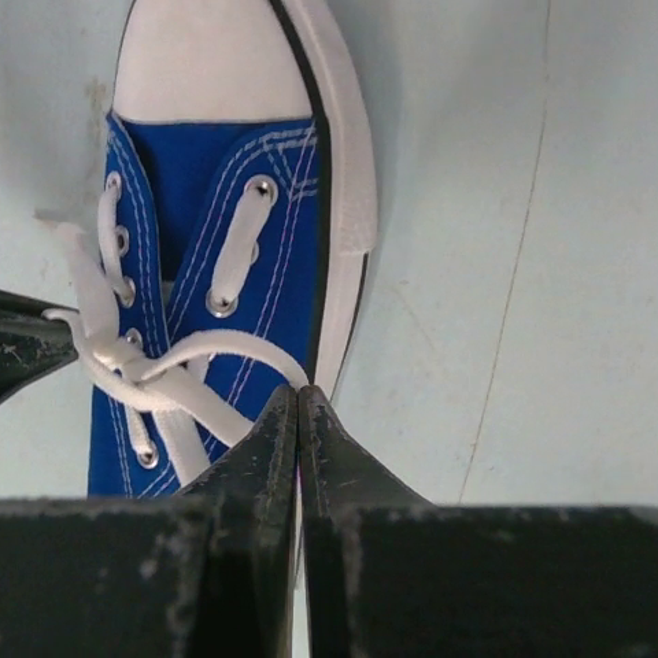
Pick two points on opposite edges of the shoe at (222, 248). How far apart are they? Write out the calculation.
Physical size: about 10.4 cm
Edge pixels: (63, 248), (370, 248)
Apparent size = 370 - 63 = 307 px
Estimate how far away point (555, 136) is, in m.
0.169
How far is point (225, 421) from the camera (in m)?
0.160
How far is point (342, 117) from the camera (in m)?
0.169
